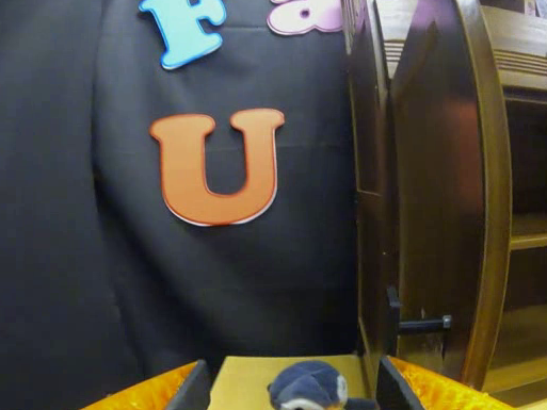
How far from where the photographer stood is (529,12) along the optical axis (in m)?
0.47

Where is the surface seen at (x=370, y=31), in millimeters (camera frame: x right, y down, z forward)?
(112, -241, 352)

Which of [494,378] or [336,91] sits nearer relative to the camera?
[494,378]

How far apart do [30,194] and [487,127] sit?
677 mm

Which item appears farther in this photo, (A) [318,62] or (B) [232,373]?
(A) [318,62]

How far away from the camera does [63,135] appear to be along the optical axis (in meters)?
0.60

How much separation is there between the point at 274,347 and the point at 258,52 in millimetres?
844

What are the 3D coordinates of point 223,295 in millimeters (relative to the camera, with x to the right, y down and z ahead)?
(-123, 246, 789)

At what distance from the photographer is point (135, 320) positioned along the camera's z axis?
0.76 m

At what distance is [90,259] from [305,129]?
585 millimetres

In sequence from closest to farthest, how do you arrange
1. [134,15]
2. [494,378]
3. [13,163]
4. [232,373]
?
1. [494,378]
2. [13,163]
3. [232,373]
4. [134,15]

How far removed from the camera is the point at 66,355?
526 millimetres

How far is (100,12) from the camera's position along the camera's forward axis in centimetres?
66.7

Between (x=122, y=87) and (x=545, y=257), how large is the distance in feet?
3.73

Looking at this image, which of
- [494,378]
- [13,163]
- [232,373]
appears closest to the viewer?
[494,378]

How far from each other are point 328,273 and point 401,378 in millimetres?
691

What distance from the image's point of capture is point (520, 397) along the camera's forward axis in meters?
0.40

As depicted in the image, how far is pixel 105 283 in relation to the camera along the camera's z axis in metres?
0.68

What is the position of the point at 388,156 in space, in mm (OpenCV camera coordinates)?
(127, -63, 360)

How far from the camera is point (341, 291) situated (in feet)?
2.59

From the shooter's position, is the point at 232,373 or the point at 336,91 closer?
the point at 232,373

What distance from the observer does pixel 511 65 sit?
32.0 centimetres

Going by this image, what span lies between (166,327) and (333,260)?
1.530 feet
